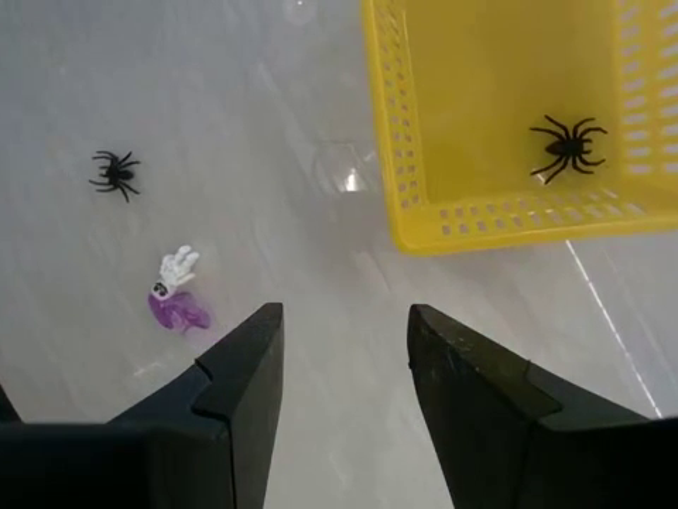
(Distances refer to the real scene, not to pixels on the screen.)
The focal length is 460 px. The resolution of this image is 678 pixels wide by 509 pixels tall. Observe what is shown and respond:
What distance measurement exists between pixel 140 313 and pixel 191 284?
41mm

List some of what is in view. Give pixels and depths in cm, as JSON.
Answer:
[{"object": "black spider", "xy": [567, 146], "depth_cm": 21.1}, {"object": "yellow basket", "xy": [543, 115], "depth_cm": 21.3}]

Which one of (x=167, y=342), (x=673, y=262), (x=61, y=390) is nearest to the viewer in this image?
(x=673, y=262)

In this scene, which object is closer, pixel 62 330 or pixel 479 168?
pixel 479 168

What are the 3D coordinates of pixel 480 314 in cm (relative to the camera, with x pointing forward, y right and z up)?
(23.6, 7.1, -3.0)

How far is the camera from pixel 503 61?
213 mm

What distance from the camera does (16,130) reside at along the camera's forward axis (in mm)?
271

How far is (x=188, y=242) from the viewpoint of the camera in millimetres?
260

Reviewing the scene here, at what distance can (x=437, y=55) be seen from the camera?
21.8cm

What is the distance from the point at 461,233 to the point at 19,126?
0.27 meters

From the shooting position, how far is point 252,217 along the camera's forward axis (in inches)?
9.86

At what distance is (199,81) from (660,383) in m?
0.28

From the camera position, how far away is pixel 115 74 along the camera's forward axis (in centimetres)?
25.2

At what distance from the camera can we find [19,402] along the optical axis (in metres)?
0.31

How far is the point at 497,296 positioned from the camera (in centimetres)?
23.3

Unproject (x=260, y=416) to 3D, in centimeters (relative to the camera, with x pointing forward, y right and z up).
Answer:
(7.6, -1.3, -2.7)

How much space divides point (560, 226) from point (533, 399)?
124mm

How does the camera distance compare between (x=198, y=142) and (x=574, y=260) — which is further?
(x=198, y=142)
